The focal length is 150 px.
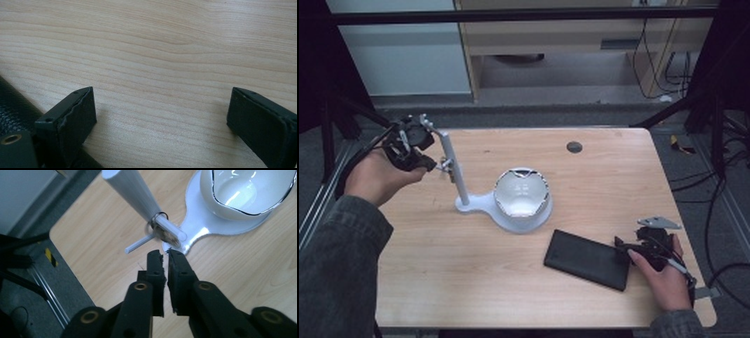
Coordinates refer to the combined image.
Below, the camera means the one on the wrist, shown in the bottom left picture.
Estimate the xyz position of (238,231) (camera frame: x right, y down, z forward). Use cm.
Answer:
(17.2, -4.4, 28.9)

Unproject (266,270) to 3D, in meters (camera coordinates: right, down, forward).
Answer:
(0.217, 0.030, 0.278)

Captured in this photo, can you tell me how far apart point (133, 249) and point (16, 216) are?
5.447 ft

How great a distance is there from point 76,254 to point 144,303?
1.300ft

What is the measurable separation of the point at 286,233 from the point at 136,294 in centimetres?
33.7

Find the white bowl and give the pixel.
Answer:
[245,194]

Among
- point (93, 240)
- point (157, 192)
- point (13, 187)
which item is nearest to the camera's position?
point (157, 192)

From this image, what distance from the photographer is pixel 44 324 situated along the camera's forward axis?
119.3cm

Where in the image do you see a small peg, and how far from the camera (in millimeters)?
[170, 230], 123 millimeters

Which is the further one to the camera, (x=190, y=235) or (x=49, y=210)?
(x=49, y=210)

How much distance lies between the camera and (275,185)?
25.1 cm

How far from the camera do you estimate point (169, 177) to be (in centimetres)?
35.6

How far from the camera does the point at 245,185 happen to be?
29.3 centimetres

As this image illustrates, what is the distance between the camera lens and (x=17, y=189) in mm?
1209

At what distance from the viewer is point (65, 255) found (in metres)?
0.417

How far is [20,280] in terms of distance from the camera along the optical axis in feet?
3.687

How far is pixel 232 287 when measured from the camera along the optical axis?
0.952ft

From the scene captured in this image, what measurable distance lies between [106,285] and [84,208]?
220mm
